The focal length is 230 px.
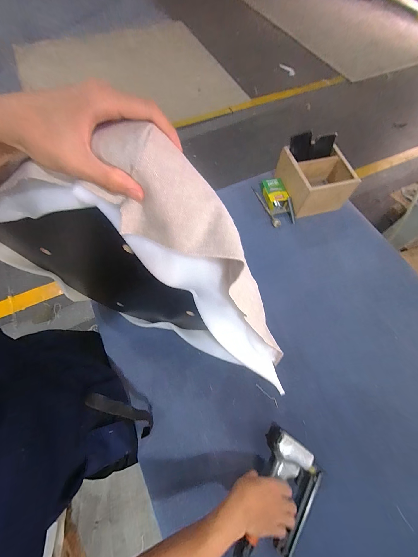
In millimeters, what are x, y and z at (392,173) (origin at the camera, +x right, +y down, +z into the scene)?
(1585, -908, 1954)

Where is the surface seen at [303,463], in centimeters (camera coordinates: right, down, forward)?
(21.7, 42.4, 51.6)

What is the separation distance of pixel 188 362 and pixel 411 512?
0.608 m

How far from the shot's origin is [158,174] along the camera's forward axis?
0.205 meters

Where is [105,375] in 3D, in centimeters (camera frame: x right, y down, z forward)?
(-23.2, 21.7, 50.4)

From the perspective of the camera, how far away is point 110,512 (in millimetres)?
1050

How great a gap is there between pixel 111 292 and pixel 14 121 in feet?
1.607

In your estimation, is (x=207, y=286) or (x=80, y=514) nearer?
(x=207, y=286)

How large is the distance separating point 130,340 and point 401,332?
81.1 cm

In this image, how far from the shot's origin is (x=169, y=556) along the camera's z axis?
0.324 meters

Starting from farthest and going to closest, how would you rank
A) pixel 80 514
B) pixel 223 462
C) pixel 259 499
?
pixel 80 514 > pixel 223 462 > pixel 259 499

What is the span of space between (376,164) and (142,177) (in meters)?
2.593

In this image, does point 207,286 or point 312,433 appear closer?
point 207,286

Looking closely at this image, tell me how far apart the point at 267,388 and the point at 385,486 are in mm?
347

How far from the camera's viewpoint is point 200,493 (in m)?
0.511

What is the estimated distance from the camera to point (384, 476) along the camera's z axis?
0.553m

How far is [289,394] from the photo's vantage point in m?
0.598

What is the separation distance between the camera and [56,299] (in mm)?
1495

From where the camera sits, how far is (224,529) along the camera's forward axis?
36.2 cm

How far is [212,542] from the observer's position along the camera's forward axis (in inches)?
13.62

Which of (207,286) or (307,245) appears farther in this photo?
(307,245)

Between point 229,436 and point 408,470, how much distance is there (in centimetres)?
44.2

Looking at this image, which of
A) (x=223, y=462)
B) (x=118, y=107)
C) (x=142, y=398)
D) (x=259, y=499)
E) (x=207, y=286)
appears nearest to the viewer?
(x=118, y=107)
